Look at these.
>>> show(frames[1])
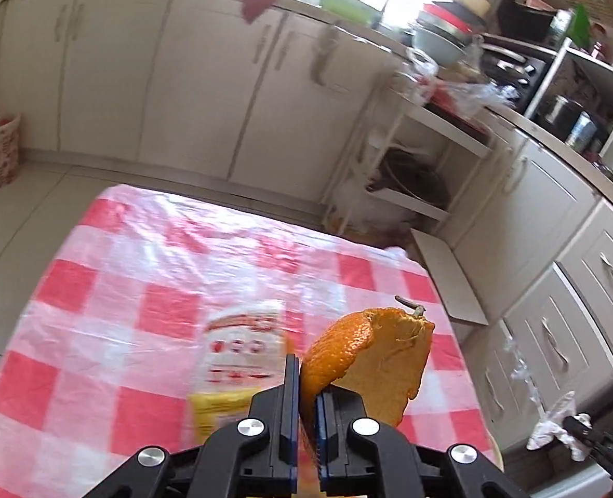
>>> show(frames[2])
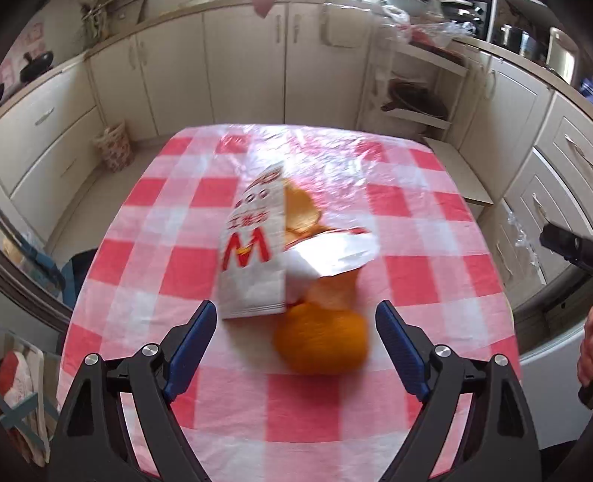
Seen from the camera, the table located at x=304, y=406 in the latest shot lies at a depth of 14 cm.
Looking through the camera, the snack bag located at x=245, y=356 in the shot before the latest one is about 22 cm away.
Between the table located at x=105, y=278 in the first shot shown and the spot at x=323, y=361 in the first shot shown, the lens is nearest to the spot at x=323, y=361 in the first shot shown.
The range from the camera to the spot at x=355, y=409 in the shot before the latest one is 8 cm.
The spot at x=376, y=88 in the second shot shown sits 81 cm from the camera.
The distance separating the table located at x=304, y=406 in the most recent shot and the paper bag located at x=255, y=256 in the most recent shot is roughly 12 cm.
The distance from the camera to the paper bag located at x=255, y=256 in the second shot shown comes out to 17 cm.
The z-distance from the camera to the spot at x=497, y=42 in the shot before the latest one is 109 cm.
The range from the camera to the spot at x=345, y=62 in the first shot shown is 83 cm.
